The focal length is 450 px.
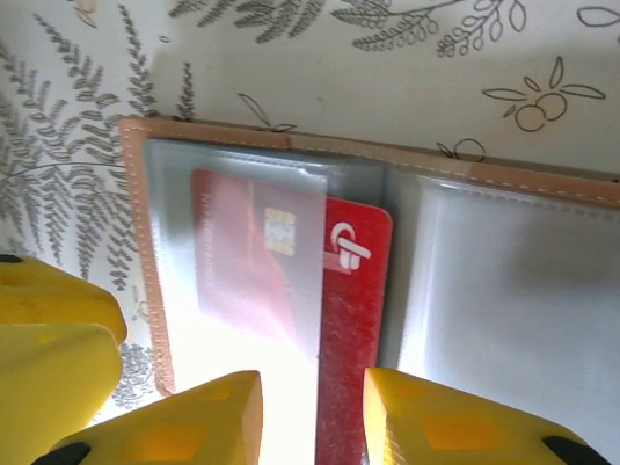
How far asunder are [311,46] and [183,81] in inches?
1.65

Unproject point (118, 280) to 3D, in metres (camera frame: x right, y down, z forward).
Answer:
(-0.073, 0.018, 0.172)

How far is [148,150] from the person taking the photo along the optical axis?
0.429 feet

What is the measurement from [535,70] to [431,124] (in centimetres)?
2.1

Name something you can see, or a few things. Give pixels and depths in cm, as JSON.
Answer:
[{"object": "open card holder", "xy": [537, 312], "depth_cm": 8.5}, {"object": "red card", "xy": [351, 312], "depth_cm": 10.4}]

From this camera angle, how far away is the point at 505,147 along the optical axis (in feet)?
0.287

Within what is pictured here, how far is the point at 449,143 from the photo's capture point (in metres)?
0.093

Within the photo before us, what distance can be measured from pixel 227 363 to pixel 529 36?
11.5 cm

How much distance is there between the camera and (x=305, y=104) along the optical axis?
10.7cm

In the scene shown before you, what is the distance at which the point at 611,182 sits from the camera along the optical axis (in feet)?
0.263

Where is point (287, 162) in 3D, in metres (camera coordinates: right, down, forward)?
(-0.005, -0.016, 0.101)

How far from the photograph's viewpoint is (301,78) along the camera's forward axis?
10.5 centimetres

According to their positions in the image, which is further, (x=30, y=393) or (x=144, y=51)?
(x=144, y=51)

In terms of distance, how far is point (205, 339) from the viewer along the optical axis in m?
0.141

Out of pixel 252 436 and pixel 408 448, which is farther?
pixel 252 436

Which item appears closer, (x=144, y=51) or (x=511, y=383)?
(x=511, y=383)

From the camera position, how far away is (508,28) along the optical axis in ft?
0.264

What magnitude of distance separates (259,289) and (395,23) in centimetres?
7.1
